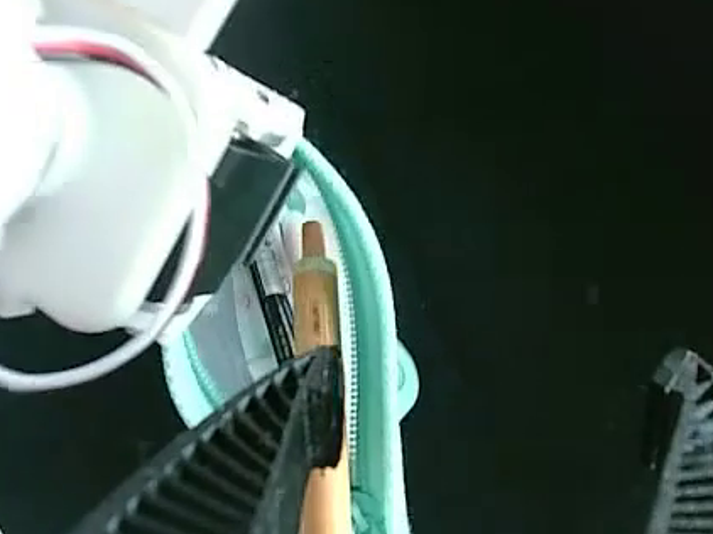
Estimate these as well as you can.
Q: What's the distance from my viewpoint to the spot at x=516, y=237? I need it in mm. No need to be exact.
A: 441 mm
Q: Need the farther of the spot at x=664, y=136 and the spot at x=239, y=409 from the camera.
A: The spot at x=664, y=136
Q: what depth is the spot at x=642, y=222 at
I need it in mm. No need to be exact.
A: 451 mm
Q: how far between the spot at x=664, y=136 and the spot at x=583, y=46
I need it in mm. No need to be exact.
A: 78 mm
Q: What distance separates the spot at x=653, y=21 from the camera? I need it in mm. No need to be exact.
A: 500 mm
Q: how far away is the spot at x=516, y=237 from the spot at x=600, y=195
I need it in mm. No need to be exact.
A: 61 mm
Q: Please compute the straight-line distance between the spot at x=653, y=21 and the spot at x=239, y=409. I need it in mm. No need to be exact.
A: 482 mm
